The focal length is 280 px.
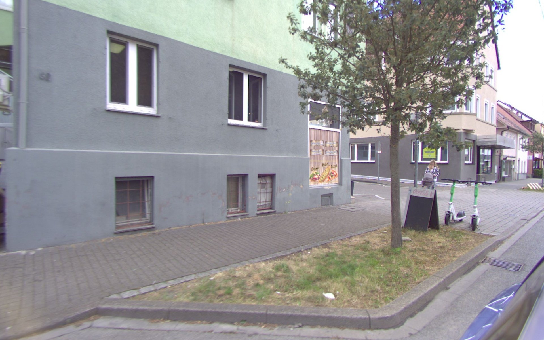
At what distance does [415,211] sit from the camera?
22.0 ft

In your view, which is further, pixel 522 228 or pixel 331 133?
pixel 331 133

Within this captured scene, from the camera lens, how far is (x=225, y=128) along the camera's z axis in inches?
273

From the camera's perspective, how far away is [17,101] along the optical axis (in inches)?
173

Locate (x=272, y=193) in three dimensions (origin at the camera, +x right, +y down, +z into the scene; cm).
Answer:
(2, 65, 803)

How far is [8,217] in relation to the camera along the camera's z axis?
14.1ft

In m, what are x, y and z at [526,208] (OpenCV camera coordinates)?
(9.03, 1.32, 10.13)

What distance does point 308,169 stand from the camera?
28.9ft

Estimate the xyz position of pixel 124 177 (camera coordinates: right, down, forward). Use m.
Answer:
(-2.89, 0.13, 5.48)

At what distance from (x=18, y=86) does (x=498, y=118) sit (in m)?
34.7

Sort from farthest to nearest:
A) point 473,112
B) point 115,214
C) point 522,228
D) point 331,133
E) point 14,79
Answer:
1. point 473,112
2. point 331,133
3. point 522,228
4. point 115,214
5. point 14,79

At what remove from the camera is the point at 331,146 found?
32.1 ft

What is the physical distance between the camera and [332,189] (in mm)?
9641

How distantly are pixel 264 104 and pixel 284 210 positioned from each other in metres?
2.98

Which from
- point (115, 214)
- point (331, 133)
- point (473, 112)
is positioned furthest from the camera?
point (473, 112)

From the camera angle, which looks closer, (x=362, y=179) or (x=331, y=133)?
(x=331, y=133)

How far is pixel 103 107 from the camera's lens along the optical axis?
5185 millimetres

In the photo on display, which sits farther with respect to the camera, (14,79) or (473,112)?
(473,112)

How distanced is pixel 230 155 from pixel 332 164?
13.9 ft

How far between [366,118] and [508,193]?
15.1 meters

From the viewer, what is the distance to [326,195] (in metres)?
9.56

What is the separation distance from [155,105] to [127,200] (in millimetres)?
2023

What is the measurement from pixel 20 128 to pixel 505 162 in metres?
34.6
